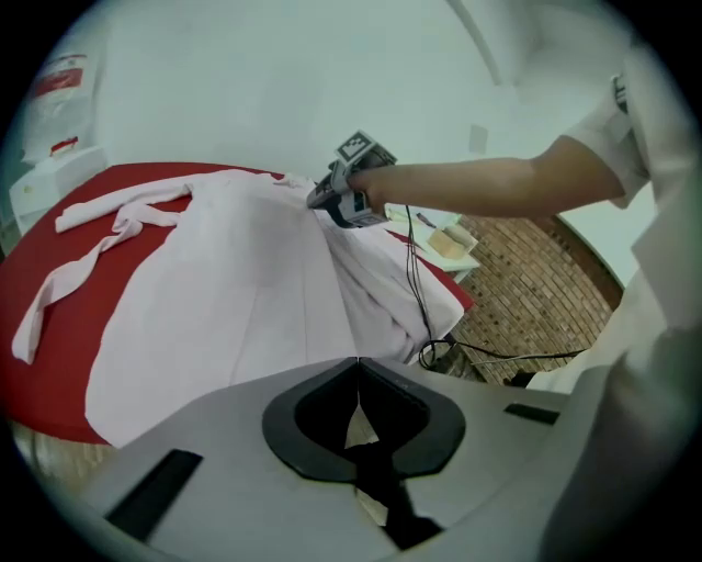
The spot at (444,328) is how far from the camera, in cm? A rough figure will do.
32 centimeters
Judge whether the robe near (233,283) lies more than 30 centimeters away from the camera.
no
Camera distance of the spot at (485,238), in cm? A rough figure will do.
116 centimeters
